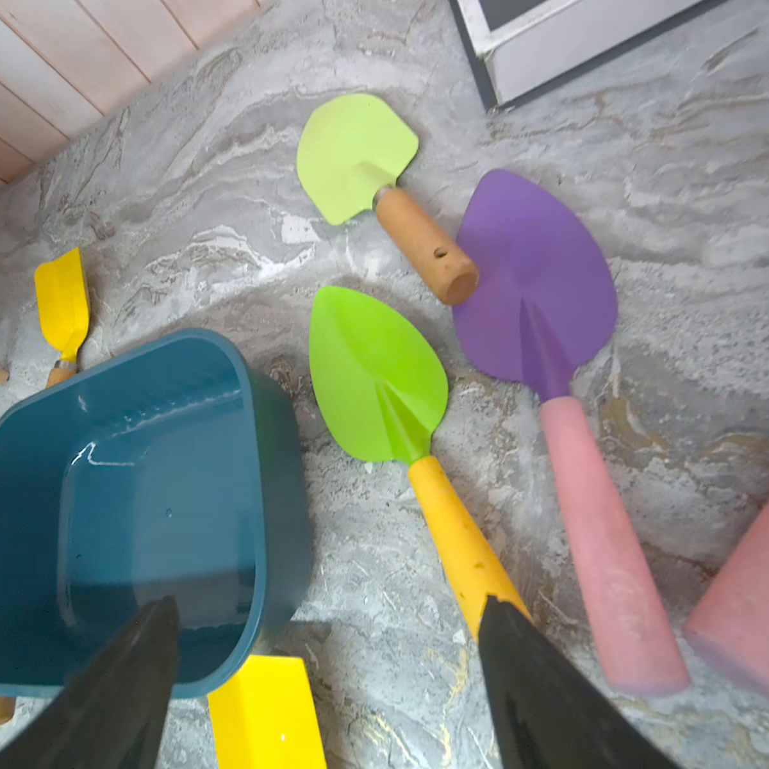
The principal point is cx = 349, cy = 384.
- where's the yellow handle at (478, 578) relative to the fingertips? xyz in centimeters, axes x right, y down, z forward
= 6.1, 2.7, 8.5
